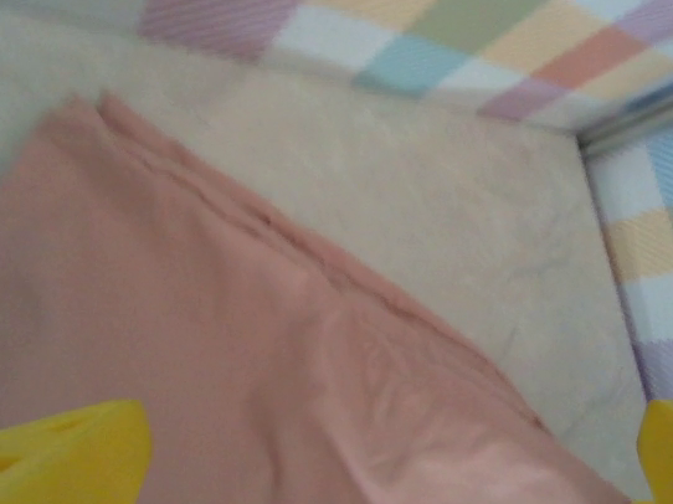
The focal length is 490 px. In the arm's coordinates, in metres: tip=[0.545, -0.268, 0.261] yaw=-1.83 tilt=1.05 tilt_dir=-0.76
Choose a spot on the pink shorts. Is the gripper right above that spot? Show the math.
Pink shorts: pixel (248, 353)
Spot straight below the gripper: (113, 444)
Offset right in the image: about 0.064 m
Offset up in the image: about 0.053 m
Image right, in the arm's axes = (cos(yaw), sin(yaw)) = (cos(-1.83), sin(-1.83)) = (-0.256, -0.967)
Image up, in the arm's axes = (-sin(yaw), cos(yaw)) = (0.967, -0.256)
Move = offset right * image right + offset up * image up = 0.064 * (-0.256, -0.967) + 0.053 * (0.967, -0.256) = (0.035, -0.075) m
Target = tip + move = (0.545, -0.268) + (0.035, -0.075) = (0.580, -0.343) m
Length of the move = sqrt(0.035^2 + (-0.075)^2) = 0.083 m
Lined up (within 0.02 m)? 0.083 >= 0.02, so no
